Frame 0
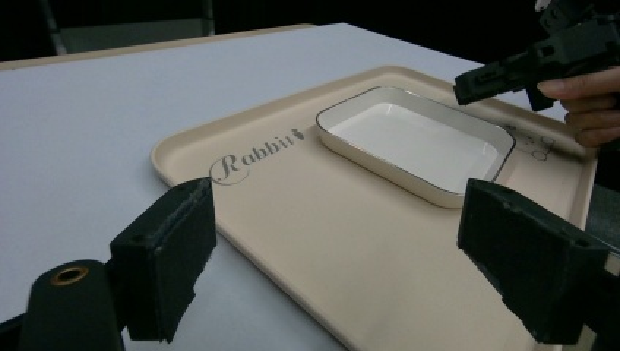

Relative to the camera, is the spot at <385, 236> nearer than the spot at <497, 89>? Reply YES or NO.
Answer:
YES
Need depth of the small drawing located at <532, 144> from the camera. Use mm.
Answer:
332 millimetres
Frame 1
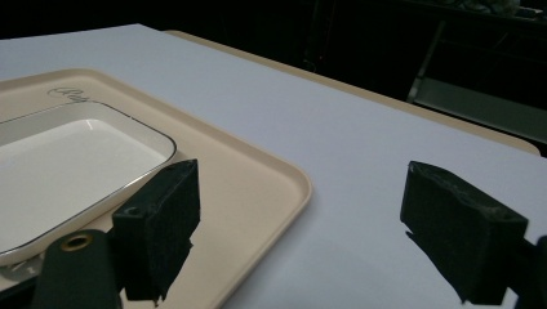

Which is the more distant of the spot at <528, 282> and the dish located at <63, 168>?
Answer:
the dish located at <63, 168>
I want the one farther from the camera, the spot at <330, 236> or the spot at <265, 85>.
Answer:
the spot at <265, 85>
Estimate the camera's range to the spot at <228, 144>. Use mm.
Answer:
283 millimetres
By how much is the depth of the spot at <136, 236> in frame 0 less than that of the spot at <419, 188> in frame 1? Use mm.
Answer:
20 millimetres
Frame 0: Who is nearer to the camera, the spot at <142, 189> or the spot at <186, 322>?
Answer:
the spot at <186, 322>
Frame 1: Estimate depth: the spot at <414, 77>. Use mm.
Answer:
1605 millimetres
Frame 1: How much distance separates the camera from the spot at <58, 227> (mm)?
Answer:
177 millimetres
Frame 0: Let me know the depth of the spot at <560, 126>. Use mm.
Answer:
353 millimetres
